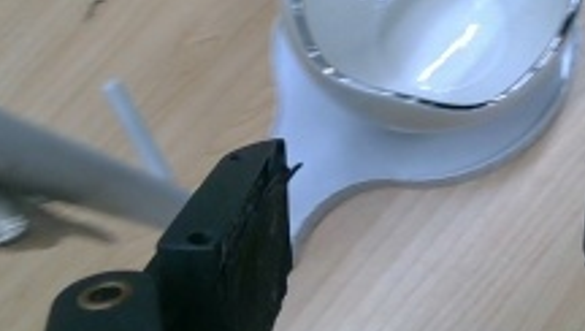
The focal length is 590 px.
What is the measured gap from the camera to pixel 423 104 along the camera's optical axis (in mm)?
226

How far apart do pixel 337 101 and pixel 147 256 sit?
0.500 feet

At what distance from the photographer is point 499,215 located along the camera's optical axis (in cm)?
28.6

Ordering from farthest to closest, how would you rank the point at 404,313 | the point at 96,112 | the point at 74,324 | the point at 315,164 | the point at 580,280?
the point at 96,112 > the point at 315,164 > the point at 404,313 > the point at 580,280 > the point at 74,324

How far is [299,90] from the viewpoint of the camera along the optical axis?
328 mm

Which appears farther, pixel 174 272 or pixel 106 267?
pixel 106 267

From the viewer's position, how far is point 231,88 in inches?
14.07

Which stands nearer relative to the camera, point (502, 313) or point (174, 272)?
point (174, 272)

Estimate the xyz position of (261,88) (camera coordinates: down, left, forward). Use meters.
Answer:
(-0.045, 0.017, 0.351)

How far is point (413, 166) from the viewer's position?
0.965 feet

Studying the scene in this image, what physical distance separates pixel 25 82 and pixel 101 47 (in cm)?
5.6

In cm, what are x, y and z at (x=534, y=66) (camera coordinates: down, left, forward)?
(-4.0, -9.8, 22.7)

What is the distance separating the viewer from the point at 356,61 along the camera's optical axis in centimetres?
30.2

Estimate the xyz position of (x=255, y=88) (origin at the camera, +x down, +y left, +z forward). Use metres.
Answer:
(-0.046, 0.020, 0.352)

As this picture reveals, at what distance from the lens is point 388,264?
29.8cm

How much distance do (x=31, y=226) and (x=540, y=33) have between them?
220mm

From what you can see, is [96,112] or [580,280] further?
[96,112]

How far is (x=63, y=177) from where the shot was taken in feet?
0.611

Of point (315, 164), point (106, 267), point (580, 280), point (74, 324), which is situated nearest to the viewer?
point (74, 324)

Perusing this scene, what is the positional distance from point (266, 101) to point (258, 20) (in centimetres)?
5.5

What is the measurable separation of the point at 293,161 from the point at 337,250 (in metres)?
0.053

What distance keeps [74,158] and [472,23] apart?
20.8cm

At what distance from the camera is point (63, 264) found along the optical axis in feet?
1.190
